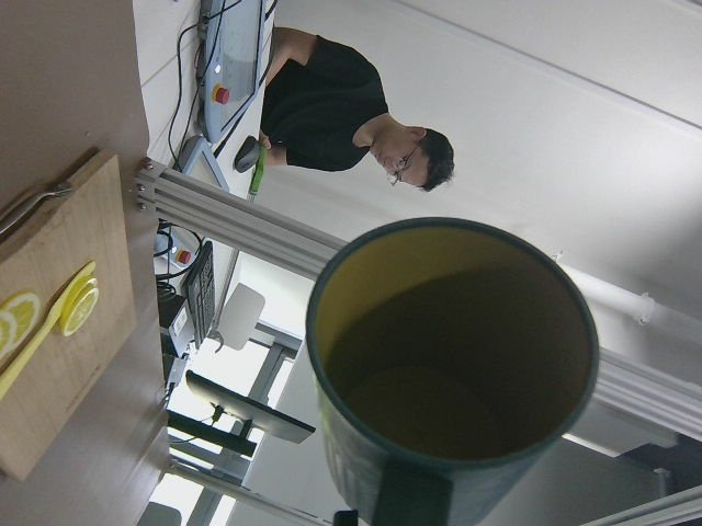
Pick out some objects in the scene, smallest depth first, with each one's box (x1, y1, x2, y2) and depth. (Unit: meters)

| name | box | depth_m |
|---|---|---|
| metal fork | [0, 182, 73, 236] | 0.408 |
| lemon slice | [0, 310, 16, 359] | 0.423 |
| lemon slice | [0, 291, 42, 348] | 0.444 |
| yellow knife | [0, 261, 95, 400] | 0.461 |
| wooden cutting board | [0, 152, 136, 480] | 0.464 |
| lemon slice | [59, 285, 99, 336] | 0.521 |
| red emergency stop button | [214, 85, 230, 104] | 0.910 |
| black computer monitor | [196, 0, 265, 144] | 0.949 |
| red emergency stop button | [176, 249, 192, 264] | 1.074 |
| black computer monitor | [185, 370, 315, 444] | 1.194 |
| black computer mouse | [234, 136, 260, 173] | 1.335 |
| black keyboard | [182, 241, 215, 348] | 1.338 |

